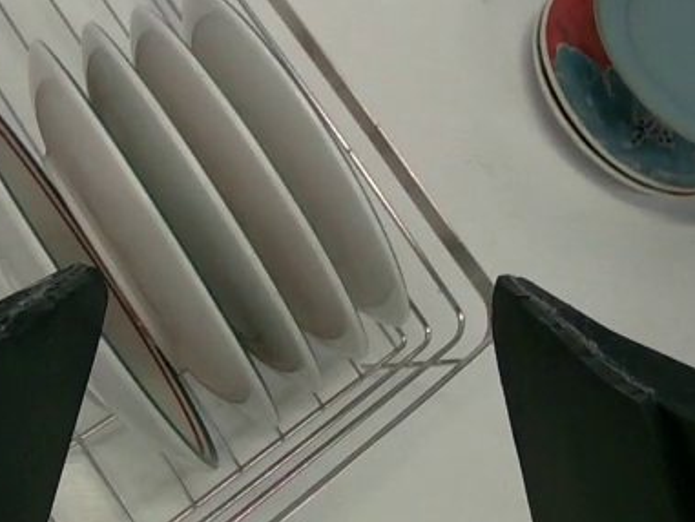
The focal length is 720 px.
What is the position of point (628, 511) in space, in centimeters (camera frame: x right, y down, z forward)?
(3.3, 2.9, 8.6)

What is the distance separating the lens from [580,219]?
569 millimetres

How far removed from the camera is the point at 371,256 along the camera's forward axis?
289mm

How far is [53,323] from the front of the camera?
124 mm

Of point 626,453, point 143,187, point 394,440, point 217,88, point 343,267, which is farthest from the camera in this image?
point 394,440

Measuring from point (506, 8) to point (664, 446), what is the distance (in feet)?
1.983

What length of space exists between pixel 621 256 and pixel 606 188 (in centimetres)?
5.8

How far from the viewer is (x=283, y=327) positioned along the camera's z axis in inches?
10.41

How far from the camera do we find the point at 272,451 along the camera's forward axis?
16.73 inches

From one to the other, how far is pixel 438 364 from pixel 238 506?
151 mm

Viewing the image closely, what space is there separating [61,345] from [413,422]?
35.6 centimetres

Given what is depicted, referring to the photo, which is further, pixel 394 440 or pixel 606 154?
pixel 606 154

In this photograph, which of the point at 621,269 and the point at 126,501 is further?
the point at 621,269

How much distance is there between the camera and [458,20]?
1.948 feet

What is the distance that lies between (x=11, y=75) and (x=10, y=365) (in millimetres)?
385

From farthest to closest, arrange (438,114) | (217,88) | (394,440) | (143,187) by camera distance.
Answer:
1. (438,114)
2. (394,440)
3. (217,88)
4. (143,187)

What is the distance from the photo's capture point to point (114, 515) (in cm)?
38.2

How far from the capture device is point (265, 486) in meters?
0.417

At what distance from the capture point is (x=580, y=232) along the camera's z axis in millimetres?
565

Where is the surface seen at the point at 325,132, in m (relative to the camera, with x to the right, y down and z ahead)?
(-0.009, -0.050, 0.275)

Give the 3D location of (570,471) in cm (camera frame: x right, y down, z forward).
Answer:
(3.2, 3.0, 10.6)

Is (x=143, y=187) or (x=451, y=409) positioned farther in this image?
(x=451, y=409)

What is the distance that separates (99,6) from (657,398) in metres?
0.477
